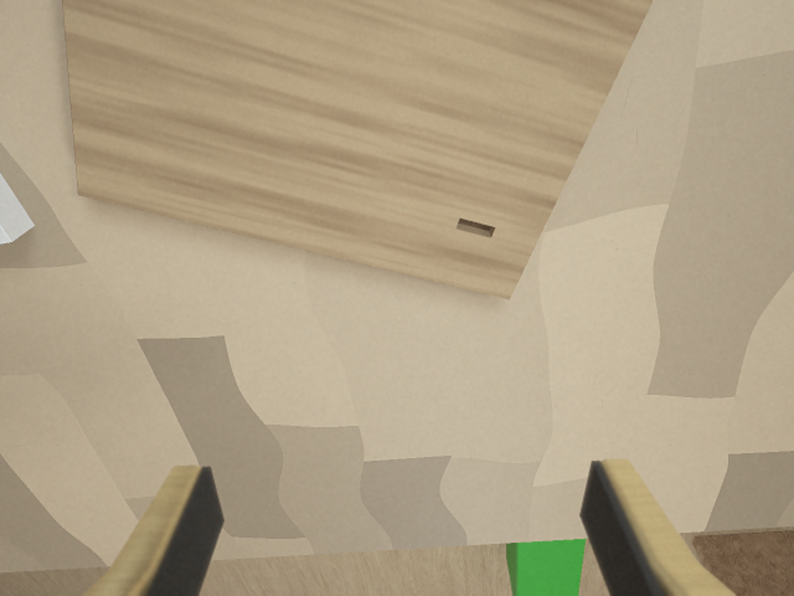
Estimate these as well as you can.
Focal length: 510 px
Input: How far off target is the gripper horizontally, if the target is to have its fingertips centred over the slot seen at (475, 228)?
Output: Approximately 0.041 meters.
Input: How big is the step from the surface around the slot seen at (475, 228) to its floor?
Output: Approximately 0.007 meters.
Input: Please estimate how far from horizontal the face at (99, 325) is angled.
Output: Approximately 0 degrees.
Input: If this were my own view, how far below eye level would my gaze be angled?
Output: Approximately 56 degrees.
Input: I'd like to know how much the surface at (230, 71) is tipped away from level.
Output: Approximately 0 degrees.
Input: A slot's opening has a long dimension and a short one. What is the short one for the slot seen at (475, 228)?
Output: Approximately 0.006 meters.
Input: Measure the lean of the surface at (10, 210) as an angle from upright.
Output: Approximately 0 degrees.
